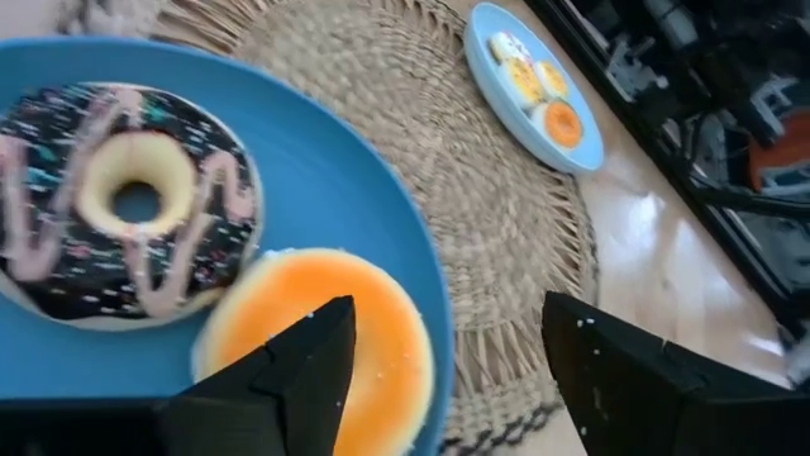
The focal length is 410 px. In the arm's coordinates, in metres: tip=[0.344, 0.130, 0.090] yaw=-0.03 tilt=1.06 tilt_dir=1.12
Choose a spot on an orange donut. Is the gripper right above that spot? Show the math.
Orange donut: pixel (385, 347)
Going straight down, the gripper lands at: (361, 346)
Offset right in the picture: about 0.009 m
Offset up in the picture: about 0.000 m
Picture right, in the arm's axes = (cos(yaw), sin(yaw)) = (cos(-0.03), sin(-0.03)) = (1.000, -0.030)
Picture up, in the arm's axes = (-sin(yaw), cos(yaw)) = (0.030, 1.000)
Move = offset right * picture right + offset up * picture up = 0.009 * (1.000, -0.030) + 0.000 * (0.030, 1.000) = (0.009, 0.000) m
New position = tip + move = (0.344, 0.130) + (0.009, 0.000) = (0.353, 0.130) m
Distance to move = sqrt(0.009^2 + 0.000^2) = 0.009 m
Lined up (within 0.02 m)? 0.009 < 0.02, so yes
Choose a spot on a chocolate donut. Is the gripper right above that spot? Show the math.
Chocolate donut: pixel (127, 202)
Going straight down, the gripper lands at: (361, 346)
Offset right in the picture: about -0.081 m
Offset up in the picture: about 0.040 m
Picture right, in the arm's axes = (cos(yaw), sin(yaw)) = (cos(-0.03), sin(-0.03)) = (1.000, -0.030)
Picture up, in the arm's axes = (-sin(yaw), cos(yaw)) = (0.030, 1.000)
Move = offset right * picture right + offset up * picture up = -0.081 * (1.000, -0.030) + 0.040 * (0.030, 1.000) = (-0.080, 0.042) m
New position = tip + move = (0.344, 0.130) + (-0.080, 0.042) = (0.264, 0.172) m
Distance to move = sqrt((-0.080)^2 + 0.042^2) = 0.090 m
Lined up (within 0.02 m)? 0.090 >= 0.02, so no
